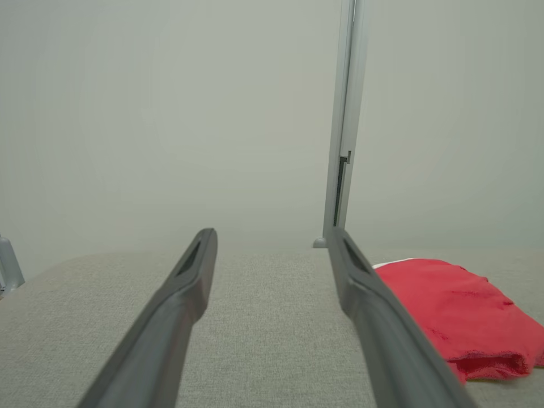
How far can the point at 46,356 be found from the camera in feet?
0.877

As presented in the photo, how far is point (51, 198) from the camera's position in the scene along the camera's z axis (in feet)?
2.608

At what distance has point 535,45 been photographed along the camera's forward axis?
0.652m

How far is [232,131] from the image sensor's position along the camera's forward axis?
2.443 ft

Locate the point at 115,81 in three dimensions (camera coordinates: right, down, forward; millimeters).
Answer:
(-388, -303, 701)

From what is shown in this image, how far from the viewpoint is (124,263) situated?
0.459m

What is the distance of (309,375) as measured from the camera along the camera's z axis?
0.241 metres

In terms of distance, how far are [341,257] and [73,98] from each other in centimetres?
86.2

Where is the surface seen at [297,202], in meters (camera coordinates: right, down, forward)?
(0.073, -0.003, 0.810)

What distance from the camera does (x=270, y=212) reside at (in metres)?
0.820

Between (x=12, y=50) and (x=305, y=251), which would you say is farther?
(x=12, y=50)

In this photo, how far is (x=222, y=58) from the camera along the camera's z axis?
68.8cm

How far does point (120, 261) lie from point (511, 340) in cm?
53.0

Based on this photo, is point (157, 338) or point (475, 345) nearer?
point (157, 338)

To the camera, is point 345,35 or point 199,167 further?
point 199,167

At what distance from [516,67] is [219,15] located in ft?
2.433

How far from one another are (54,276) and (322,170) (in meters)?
0.632

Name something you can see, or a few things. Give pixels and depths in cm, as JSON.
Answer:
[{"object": "garment", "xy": [460, 317], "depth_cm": 26.4}]
